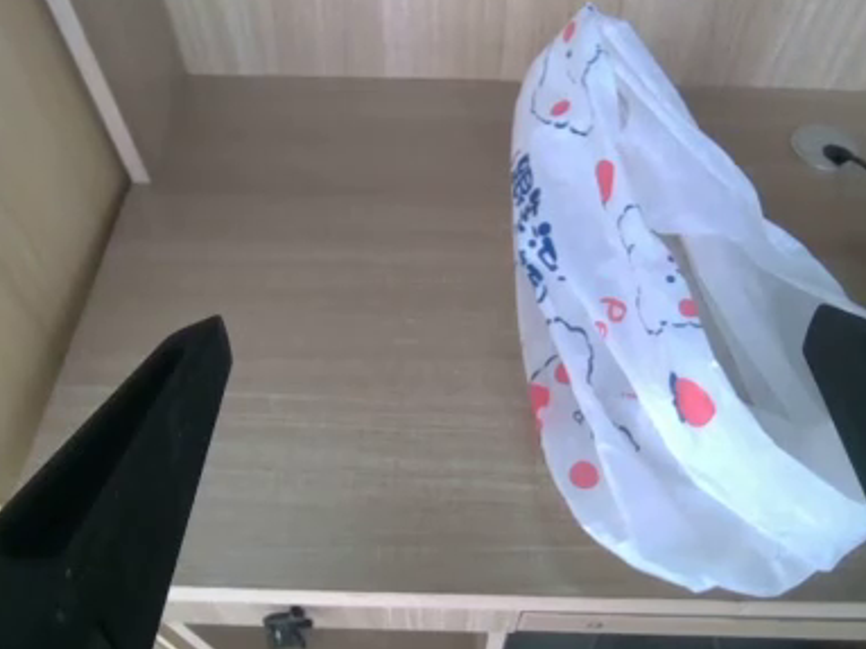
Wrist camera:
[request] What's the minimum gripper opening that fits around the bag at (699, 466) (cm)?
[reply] Approx. 21.4 centimeters.
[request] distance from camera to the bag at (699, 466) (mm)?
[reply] Approx. 395 millimeters.
